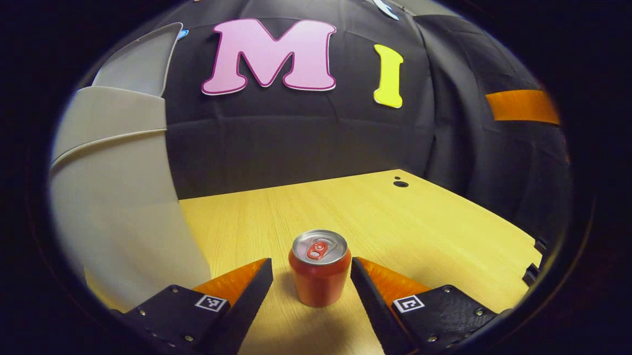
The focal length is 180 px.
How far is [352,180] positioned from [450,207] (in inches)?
14.17

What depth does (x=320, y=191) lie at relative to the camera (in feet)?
1.723

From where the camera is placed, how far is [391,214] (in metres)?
0.407

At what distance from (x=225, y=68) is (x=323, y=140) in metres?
0.373

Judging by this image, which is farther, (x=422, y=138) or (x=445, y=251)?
(x=422, y=138)

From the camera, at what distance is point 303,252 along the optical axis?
0.151 metres

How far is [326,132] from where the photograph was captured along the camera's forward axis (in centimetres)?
51.3

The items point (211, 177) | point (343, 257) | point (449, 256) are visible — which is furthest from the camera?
point (211, 177)

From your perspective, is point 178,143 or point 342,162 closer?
point 178,143

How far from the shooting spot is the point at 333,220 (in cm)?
38.6

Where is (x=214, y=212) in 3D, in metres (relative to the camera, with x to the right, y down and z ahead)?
(-0.269, 0.101, 0.397)

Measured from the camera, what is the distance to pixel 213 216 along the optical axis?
0.381m

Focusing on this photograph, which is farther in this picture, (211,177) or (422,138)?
(422,138)

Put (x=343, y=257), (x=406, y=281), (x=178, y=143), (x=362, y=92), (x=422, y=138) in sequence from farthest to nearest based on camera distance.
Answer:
1. (x=422, y=138)
2. (x=362, y=92)
3. (x=178, y=143)
4. (x=343, y=257)
5. (x=406, y=281)

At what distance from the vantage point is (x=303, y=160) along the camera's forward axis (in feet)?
1.742

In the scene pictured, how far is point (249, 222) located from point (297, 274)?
0.851 feet

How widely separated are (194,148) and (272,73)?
0.299 m

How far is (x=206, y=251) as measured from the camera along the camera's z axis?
26.5 cm

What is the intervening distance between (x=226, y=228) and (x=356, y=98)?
55.2 cm

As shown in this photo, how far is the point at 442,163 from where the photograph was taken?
2.345 feet

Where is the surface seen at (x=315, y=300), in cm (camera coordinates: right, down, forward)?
(0.1, 16.5, 15.9)

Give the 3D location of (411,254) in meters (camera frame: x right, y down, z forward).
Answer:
(0.187, 0.165, 0.270)

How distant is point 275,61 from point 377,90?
34.7cm
